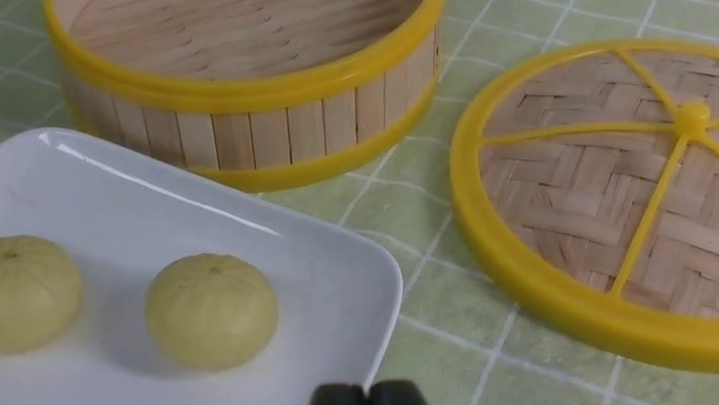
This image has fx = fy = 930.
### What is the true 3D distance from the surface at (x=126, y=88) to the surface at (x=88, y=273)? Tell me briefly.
approx 93 mm

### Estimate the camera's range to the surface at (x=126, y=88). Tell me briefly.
Roughly 457 mm from the viewpoint.

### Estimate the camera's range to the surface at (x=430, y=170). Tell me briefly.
Looks like 495 mm.

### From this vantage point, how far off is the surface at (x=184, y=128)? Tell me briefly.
Roughly 461 mm.

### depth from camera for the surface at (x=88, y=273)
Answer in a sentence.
I'd say 433 mm.

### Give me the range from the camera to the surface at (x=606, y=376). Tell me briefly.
399 mm.

